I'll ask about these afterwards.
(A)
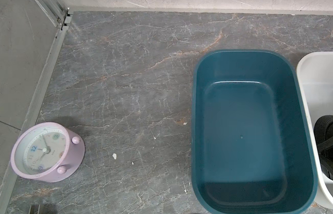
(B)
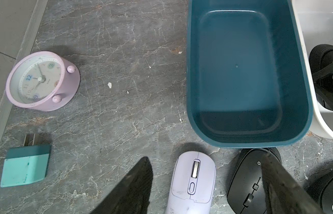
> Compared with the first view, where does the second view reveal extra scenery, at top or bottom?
bottom
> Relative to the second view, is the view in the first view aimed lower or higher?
higher
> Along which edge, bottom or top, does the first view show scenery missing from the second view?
top
